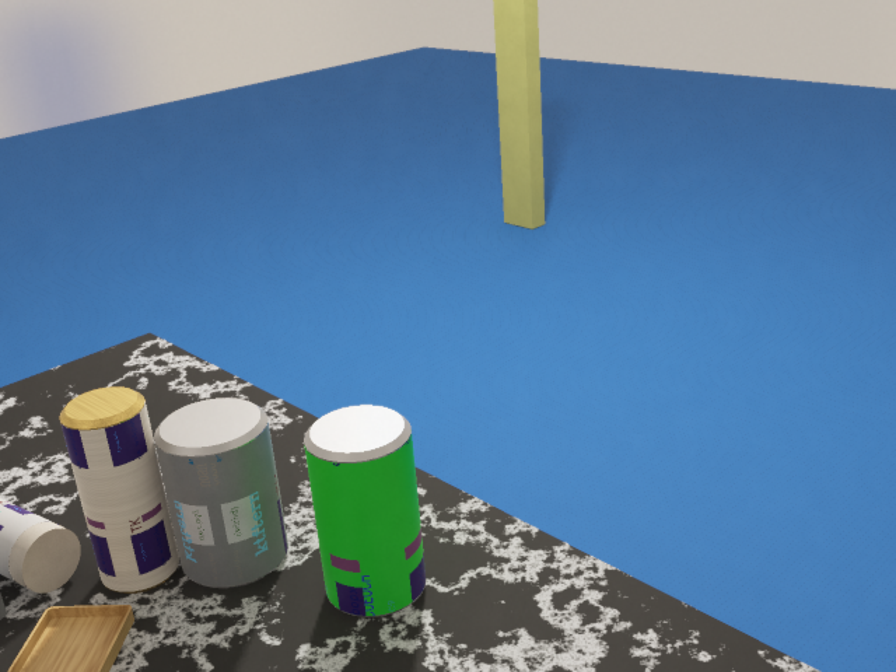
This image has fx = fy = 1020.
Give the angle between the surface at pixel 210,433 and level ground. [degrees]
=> Approximately 0°
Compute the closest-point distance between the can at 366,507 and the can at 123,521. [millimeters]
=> Approximately 110 millimeters
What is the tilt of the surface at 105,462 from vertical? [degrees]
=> Approximately 0°
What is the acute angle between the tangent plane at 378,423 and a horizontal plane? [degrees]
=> Approximately 0°
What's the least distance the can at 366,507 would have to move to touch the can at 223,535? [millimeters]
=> Approximately 40 millimeters
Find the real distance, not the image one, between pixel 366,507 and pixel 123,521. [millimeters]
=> Approximately 170 millimeters
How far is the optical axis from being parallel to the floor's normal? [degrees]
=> Approximately 66°
